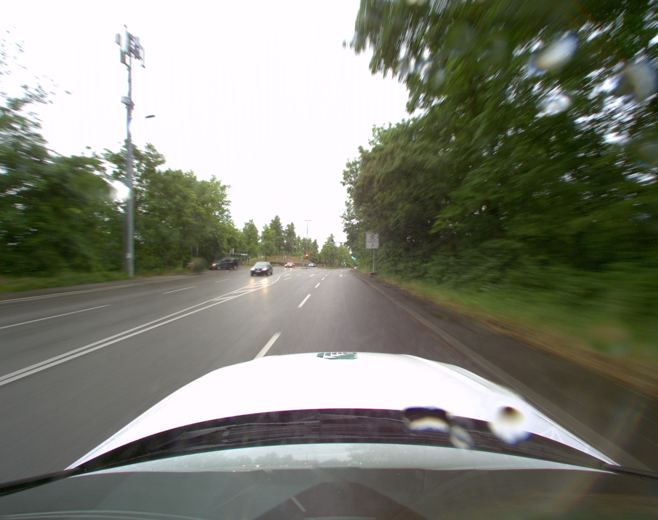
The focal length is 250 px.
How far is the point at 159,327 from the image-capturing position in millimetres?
5579

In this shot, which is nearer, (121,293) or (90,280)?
(121,293)

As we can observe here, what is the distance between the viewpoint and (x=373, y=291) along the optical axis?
11823 mm

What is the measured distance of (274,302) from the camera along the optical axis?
878 centimetres

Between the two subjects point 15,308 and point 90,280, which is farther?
point 90,280

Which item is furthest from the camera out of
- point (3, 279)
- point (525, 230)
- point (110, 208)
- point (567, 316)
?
point (110, 208)

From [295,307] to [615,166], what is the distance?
26.5 ft

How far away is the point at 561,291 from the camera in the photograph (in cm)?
598

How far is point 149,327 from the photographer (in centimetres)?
561

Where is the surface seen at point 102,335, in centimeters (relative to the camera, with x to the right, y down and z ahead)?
(-475, 156, 506)

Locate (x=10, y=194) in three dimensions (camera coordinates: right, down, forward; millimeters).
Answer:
(-16578, -3247, 12642)

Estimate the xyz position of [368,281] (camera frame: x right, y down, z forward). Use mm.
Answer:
(2284, 1491, 15872)

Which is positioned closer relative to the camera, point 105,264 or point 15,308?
point 15,308

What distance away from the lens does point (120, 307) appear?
812cm

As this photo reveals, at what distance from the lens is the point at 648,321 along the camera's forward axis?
13.1 ft

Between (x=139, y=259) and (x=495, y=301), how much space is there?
24.8 meters

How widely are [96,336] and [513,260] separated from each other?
11.4 meters

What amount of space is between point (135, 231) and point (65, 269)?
5384 mm

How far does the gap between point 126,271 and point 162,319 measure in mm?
15683

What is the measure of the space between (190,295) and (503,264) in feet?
40.5

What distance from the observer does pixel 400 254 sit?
57.1 feet

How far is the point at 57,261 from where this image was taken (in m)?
13.9

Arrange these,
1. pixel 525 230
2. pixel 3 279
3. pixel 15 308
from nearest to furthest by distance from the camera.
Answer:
pixel 525 230, pixel 15 308, pixel 3 279
